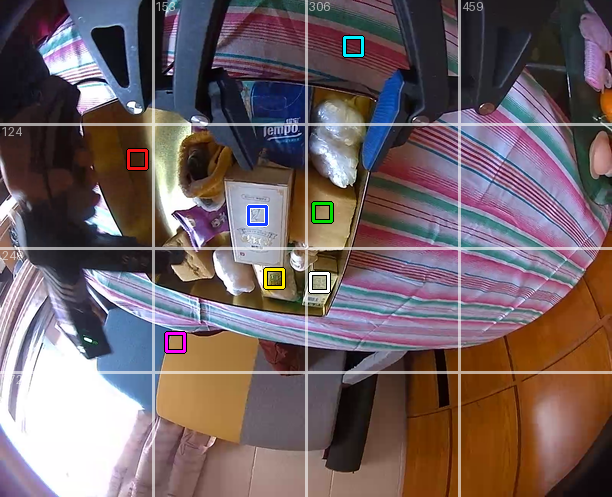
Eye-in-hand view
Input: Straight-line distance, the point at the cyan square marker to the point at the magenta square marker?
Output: roughly 1.079 m
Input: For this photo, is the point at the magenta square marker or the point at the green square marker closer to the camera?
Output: The point at the green square marker is closest.
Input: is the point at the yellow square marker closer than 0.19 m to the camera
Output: No
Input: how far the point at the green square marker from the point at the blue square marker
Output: About 0.056 m.
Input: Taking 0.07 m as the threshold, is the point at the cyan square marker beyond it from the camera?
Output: Yes
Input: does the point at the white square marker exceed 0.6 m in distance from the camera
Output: No
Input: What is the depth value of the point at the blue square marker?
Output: I'd estimate 0.193 m.
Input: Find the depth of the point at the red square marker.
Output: Estimated at 0.219 m.
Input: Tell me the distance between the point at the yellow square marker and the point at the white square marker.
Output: Looks like 0.054 m.
